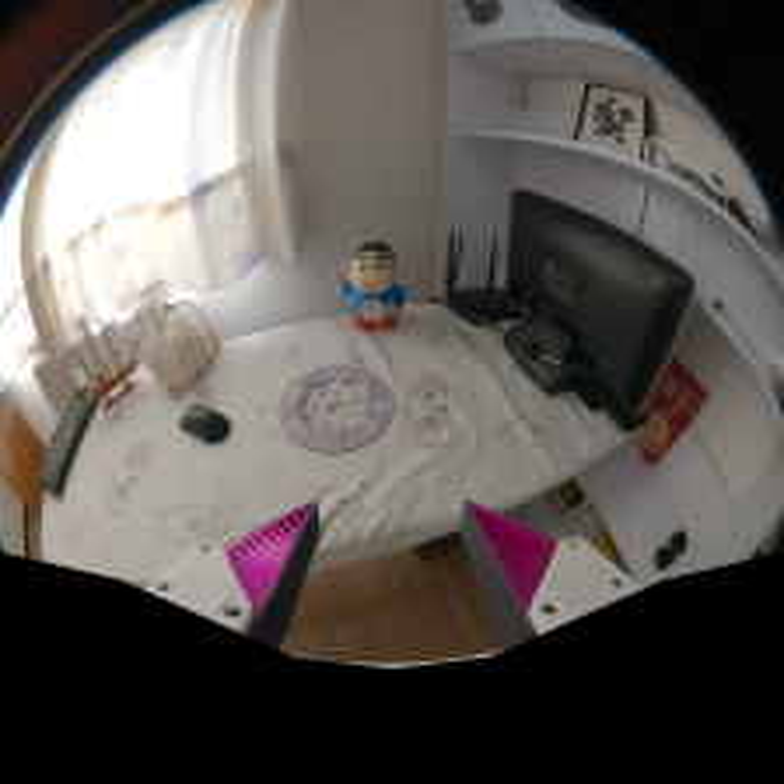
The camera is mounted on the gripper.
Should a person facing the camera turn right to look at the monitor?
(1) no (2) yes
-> 1
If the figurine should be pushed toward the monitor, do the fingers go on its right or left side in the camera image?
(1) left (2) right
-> 1
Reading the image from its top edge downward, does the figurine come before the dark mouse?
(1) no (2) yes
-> 2
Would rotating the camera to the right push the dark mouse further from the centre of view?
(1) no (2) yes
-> 2
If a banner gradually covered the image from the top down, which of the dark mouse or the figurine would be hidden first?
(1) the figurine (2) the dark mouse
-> 1
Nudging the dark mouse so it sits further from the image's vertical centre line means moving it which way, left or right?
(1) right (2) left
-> 2
